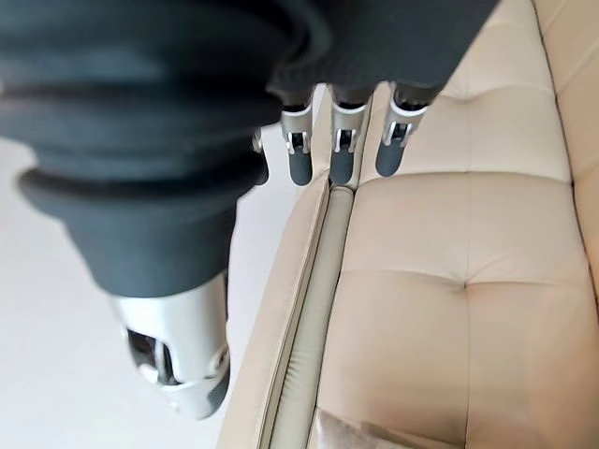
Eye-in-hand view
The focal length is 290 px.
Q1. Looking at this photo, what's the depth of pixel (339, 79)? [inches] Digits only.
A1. 2.9

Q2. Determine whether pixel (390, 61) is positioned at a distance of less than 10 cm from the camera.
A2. yes

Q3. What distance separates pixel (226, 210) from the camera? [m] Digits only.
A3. 0.062

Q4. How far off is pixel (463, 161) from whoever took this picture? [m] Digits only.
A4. 0.609

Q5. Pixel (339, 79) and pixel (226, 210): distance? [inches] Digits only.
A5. 1.7

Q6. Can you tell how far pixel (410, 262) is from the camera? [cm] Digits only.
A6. 55.1

